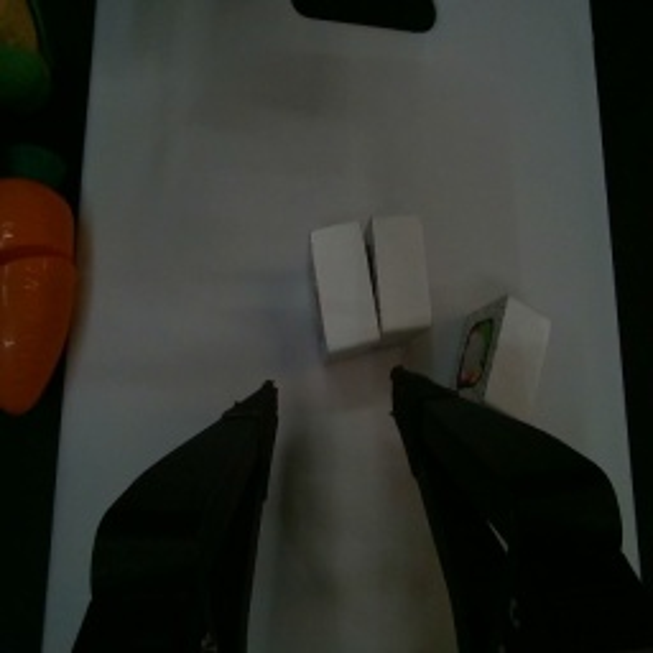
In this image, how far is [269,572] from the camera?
0.556 ft

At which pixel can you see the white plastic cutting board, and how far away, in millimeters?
[179, 230], 183 millimeters

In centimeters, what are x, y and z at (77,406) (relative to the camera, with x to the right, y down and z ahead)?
(-10.7, 2.5, 16.9)

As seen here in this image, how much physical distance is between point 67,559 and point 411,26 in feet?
0.81

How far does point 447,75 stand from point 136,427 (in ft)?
0.65

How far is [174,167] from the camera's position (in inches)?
7.32

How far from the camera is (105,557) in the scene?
69 mm

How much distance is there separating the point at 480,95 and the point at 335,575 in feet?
0.63

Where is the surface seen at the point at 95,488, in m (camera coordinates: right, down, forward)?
(-0.098, 0.050, 0.167)

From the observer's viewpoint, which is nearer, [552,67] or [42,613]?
[42,613]

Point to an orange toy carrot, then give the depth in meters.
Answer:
(31,281), 0.152 meters

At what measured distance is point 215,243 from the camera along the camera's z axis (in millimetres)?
184

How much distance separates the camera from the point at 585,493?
0.238 ft

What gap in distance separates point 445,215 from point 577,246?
0.07 metres

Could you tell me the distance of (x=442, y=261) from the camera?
7.66 inches

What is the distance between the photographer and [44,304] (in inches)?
6.06

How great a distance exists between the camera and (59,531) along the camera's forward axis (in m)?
0.16
